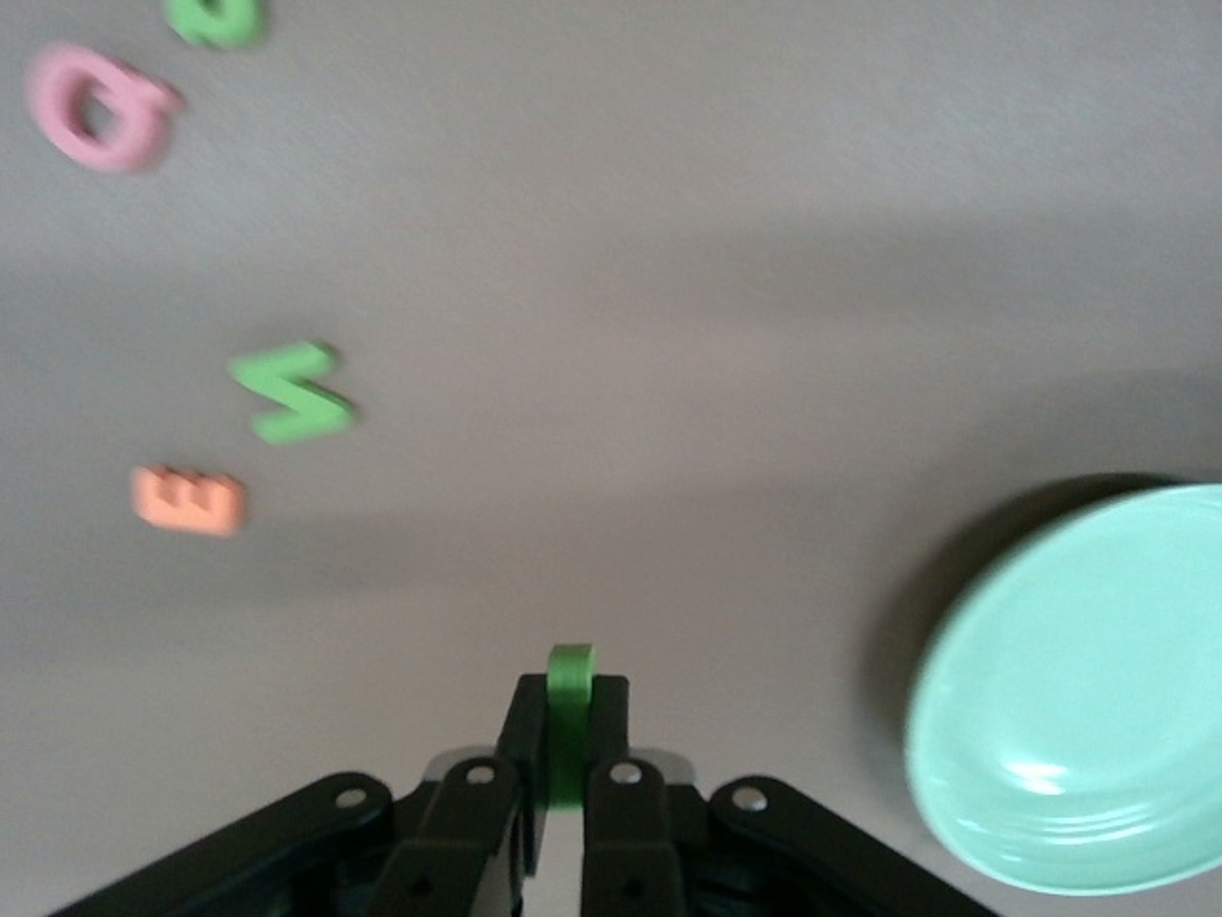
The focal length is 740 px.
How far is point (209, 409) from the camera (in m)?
0.263
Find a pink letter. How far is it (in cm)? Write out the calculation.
Position in the image: (69, 75)
Endpoints: (72, 156), (118, 64)
Size in the image = √((118 - 72)² + (156 - 64)²) = 103 px
Real size ≈ 3.2 cm
Distance = focal length · real size / size in the image = 740 · 3.2 / 103 = 23.0 cm
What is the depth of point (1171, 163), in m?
0.255
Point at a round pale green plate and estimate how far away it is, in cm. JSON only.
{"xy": [1062, 753], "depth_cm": 33.2}
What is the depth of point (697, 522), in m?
0.289
